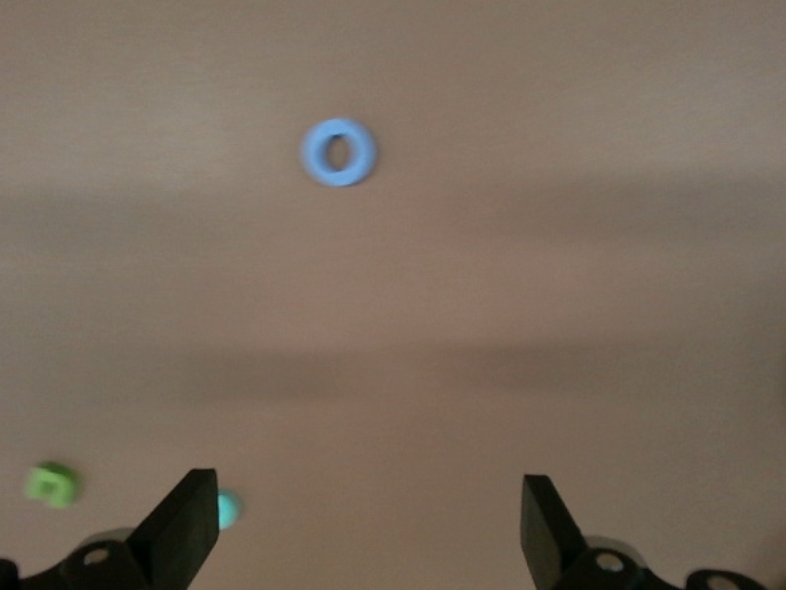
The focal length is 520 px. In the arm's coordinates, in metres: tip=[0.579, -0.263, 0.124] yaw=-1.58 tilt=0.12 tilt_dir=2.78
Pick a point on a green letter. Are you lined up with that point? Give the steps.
Green letter: at (52, 485)
Going straight down, the gripper lands at: (394, 367)
Error right in the image ≈ -0.213 m
Error up in the image ≈ -0.075 m
Image right, in the arm's axes = (cos(yaw), sin(yaw)) = (cos(-1.58), sin(-1.58)) = (-0.009, -1.000)
Image up, in the arm's axes = (-sin(yaw), cos(yaw)) = (1.000, -0.009)
Move = error right × image right + error up × image up = -0.213 × (-0.009, -1.000) + (-0.075) × (1.000, -0.009) = (-0.073, 0.214) m
Goal = tip + move = (0.579, -0.263) + (-0.073, 0.214) = (0.506, -0.049) m
Distance to move = √((-0.073)² + 0.214²) = 0.226 m
Lined up (within 0.02 m)? 0.226 ≥ 0.02, so no
